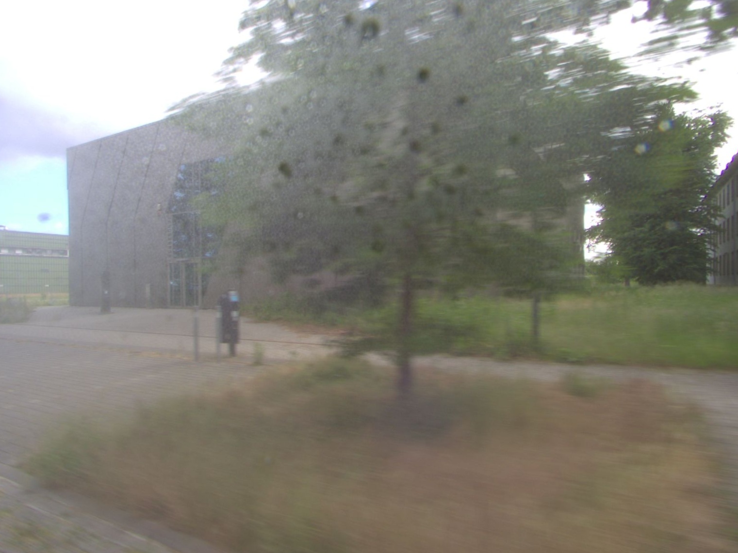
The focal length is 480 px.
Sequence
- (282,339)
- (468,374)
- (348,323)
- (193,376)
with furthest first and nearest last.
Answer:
(348,323) > (282,339) > (193,376) > (468,374)

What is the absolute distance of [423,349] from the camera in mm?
4035

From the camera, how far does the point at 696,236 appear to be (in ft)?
141

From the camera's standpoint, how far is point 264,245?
4762 millimetres

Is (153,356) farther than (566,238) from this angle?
Yes

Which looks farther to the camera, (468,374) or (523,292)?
(468,374)

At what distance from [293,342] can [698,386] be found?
318 inches

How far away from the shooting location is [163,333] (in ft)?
45.9

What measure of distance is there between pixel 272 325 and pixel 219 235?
36.7m

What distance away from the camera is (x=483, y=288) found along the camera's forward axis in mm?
6499

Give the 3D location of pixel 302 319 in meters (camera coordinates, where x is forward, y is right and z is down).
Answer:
(16.00, -2.28, 1.41)

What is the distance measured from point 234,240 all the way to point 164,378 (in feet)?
15.2

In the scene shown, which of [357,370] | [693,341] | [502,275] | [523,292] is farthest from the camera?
[693,341]

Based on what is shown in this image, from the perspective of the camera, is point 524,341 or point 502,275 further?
point 524,341

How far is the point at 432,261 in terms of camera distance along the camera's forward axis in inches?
157

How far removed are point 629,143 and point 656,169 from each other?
25cm

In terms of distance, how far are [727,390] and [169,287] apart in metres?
24.4

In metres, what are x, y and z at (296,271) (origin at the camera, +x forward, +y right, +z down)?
(4.86, -0.75, -0.05)

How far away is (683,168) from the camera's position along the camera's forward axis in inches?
164

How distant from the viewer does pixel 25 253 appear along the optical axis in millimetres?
74513

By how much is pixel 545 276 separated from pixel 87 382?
7237mm

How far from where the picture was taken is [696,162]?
379cm

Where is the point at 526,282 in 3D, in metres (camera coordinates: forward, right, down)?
(5.50, 1.77, 0.07)
